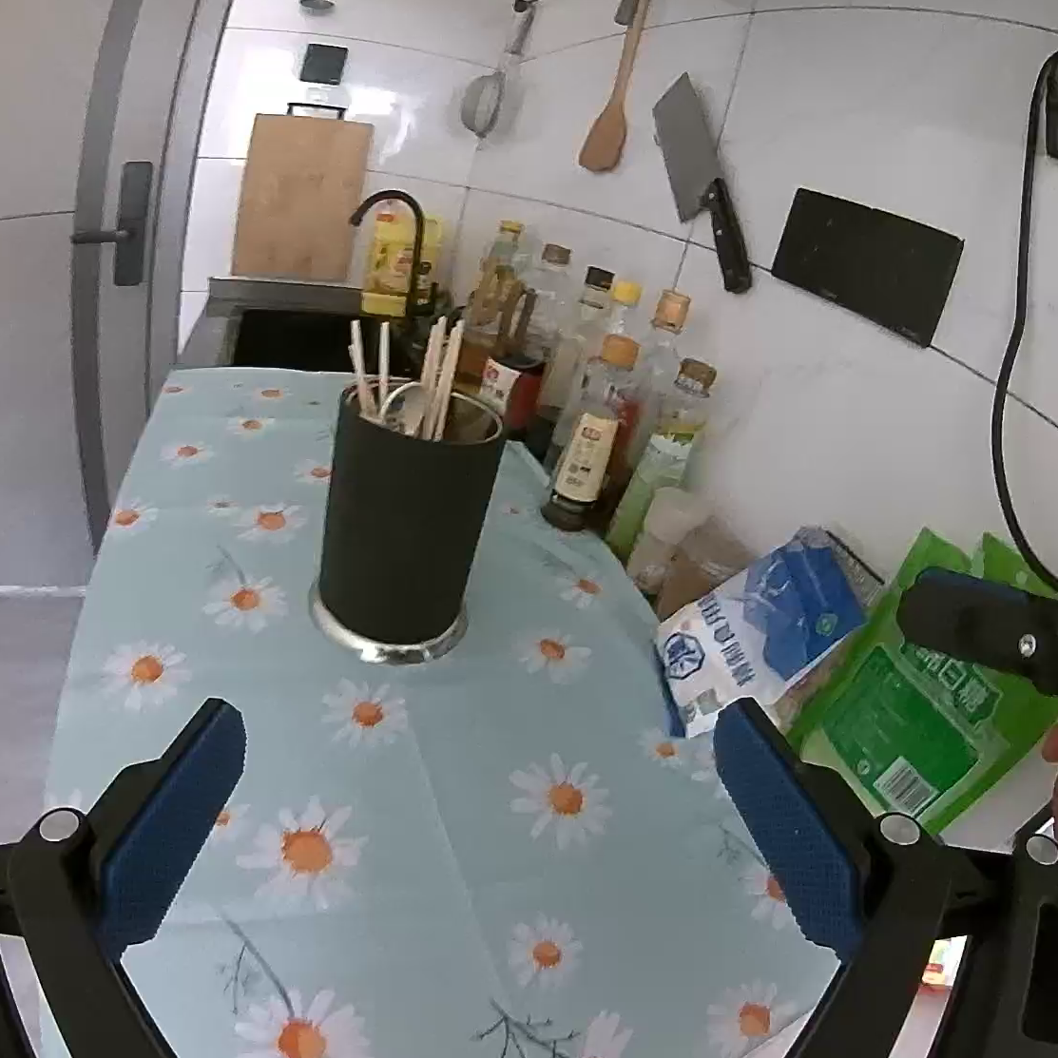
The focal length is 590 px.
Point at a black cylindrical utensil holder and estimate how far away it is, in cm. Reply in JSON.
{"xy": [408, 535], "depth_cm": 35.2}
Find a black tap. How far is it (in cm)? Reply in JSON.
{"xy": [418, 244], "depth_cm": 105.4}
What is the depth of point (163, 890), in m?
0.070
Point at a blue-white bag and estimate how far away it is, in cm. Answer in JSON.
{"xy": [758, 640], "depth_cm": 40.6}
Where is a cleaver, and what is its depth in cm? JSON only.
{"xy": [696, 179], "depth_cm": 50.2}
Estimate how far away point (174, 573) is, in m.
0.412
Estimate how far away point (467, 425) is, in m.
0.401
